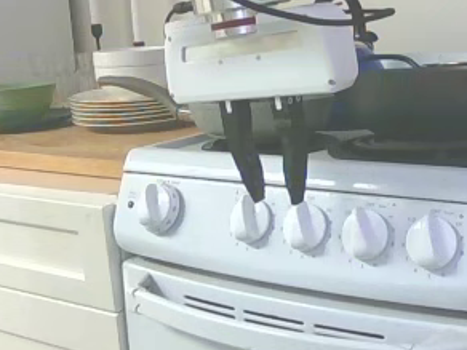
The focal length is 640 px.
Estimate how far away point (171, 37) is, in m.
0.601
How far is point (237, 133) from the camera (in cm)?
58.8
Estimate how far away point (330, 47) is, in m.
0.502
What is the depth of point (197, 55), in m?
0.591
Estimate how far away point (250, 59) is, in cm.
55.2
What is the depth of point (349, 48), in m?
0.523
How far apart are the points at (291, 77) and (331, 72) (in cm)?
4.1
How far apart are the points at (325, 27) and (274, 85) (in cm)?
7.4
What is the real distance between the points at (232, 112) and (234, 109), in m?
0.004
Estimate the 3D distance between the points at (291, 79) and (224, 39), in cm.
8.1
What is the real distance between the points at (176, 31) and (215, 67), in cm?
5.6
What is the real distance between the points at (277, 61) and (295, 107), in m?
0.043
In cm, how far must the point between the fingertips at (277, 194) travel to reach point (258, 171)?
3.0
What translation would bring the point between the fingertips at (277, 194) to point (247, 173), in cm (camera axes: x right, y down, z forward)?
-2.8, -1.9, 0.1
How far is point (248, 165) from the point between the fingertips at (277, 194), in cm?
3.8
